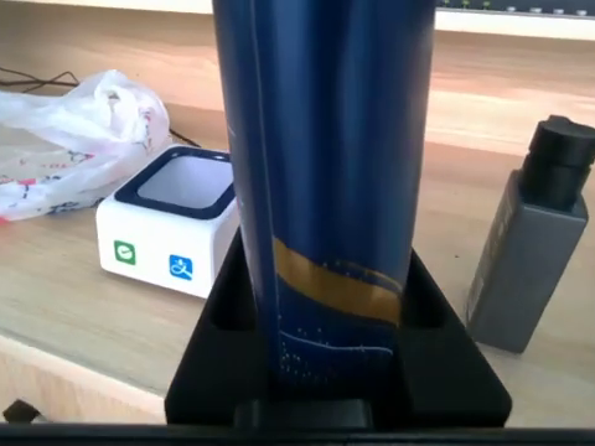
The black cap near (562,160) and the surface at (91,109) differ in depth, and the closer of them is the black cap near (562,160).
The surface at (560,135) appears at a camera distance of 225 mm.
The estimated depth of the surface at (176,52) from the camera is 681 mm.
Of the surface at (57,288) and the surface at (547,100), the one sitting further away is the surface at (547,100).
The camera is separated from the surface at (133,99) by 506 mm.
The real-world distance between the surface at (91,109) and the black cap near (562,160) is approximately 531 mm.
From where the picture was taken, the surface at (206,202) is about 312 mm away.
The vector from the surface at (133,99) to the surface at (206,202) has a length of 277 mm.
